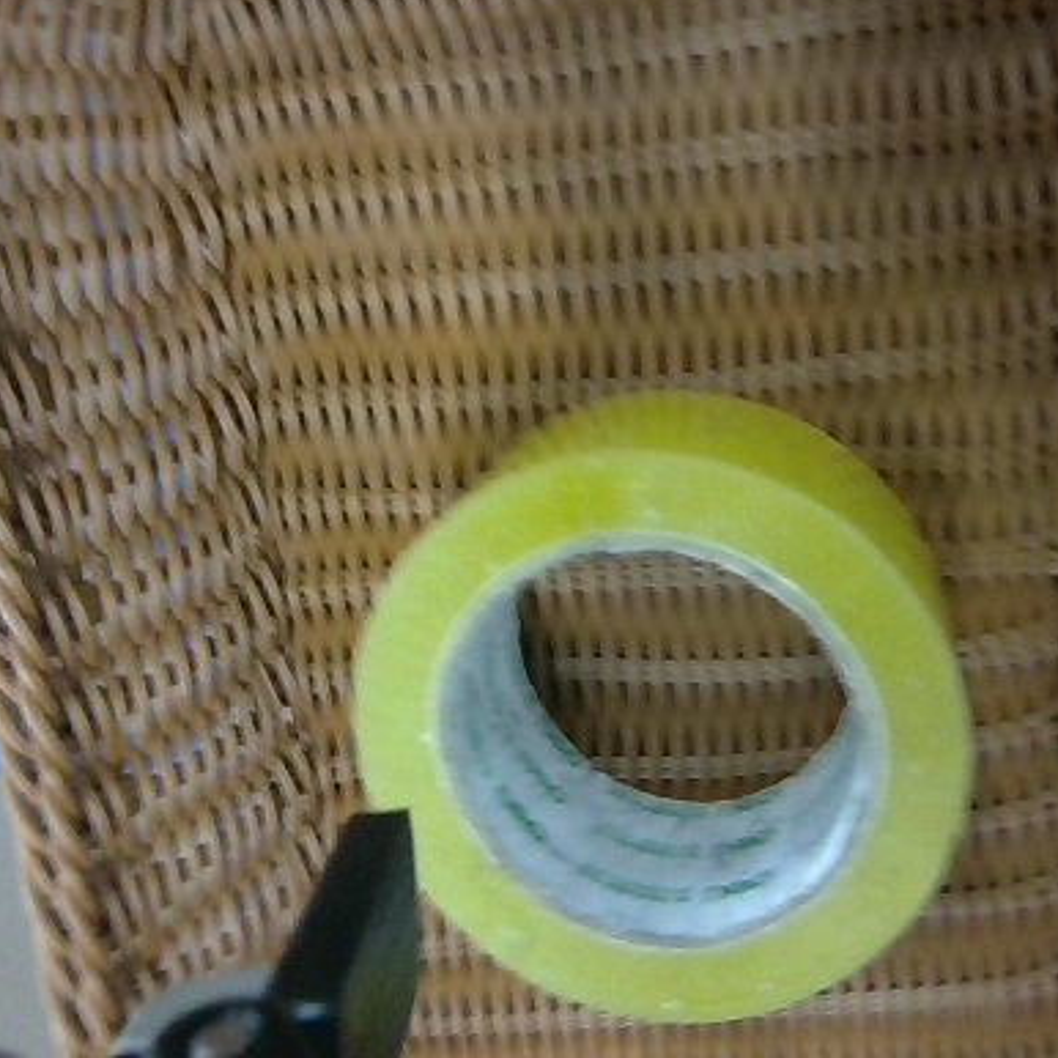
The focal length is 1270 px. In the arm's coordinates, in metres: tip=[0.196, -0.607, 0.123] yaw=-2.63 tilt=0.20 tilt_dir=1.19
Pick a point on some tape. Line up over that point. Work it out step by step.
Tape: pixel (661, 908)
Where the gripper would land: (779, 559)
Offset right in the picture ~ -0.021 m
Offset up in the picture ~ -0.059 m
Picture right, in the arm's axes = (cos(yaw), sin(yaw)) = (cos(-2.63), sin(-2.63)) = (-0.872, -0.490)
Picture up, in the arm's axes = (-sin(yaw), cos(yaw)) = (0.490, -0.872)
Move = offset right * picture right + offset up * picture up = -0.021 * (-0.872, -0.490) + (-0.059) * (0.490, -0.872) = (-0.011, 0.062) m
Goal = tip + move = (0.196, -0.607) + (-0.011, 0.062) = (0.185, -0.545) m
Length of the move = sqrt((-0.011)**2 + 0.062**2) = 0.063 m
Lined up before moving (within 0.02 m)? 0.063 >= 0.02, so no
